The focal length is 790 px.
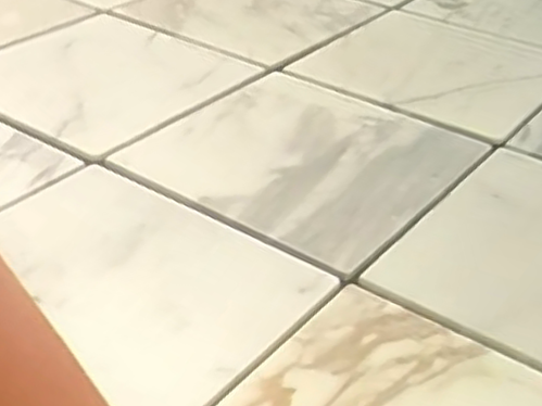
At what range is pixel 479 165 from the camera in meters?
0.840

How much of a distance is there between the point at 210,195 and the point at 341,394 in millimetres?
268

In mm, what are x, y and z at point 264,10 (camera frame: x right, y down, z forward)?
(-10, -281, 1171)

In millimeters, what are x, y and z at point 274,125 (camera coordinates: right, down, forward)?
(4, -88, 904)

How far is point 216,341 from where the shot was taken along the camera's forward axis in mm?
589

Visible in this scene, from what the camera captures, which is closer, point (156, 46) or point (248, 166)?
point (248, 166)

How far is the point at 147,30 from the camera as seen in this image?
1.101 meters

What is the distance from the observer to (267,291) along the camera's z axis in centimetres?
64.7

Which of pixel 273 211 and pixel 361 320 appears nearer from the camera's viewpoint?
pixel 361 320

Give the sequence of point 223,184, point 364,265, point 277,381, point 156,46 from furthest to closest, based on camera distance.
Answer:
point 156,46, point 223,184, point 364,265, point 277,381

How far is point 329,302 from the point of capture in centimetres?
64.0

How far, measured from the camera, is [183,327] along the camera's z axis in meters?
0.597

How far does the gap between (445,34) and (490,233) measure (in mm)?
492

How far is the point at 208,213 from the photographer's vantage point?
0.746 m

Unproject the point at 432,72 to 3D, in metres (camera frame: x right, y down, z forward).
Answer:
(0.204, -0.164, 1.011)

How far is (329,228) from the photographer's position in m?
0.725

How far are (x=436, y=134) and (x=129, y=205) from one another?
1.187ft

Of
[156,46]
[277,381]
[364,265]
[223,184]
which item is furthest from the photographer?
[156,46]

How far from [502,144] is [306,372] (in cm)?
42.9

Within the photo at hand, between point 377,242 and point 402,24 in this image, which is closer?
point 377,242

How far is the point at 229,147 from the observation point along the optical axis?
847 millimetres

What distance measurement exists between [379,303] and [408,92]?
15.34 inches

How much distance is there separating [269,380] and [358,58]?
1.902 feet
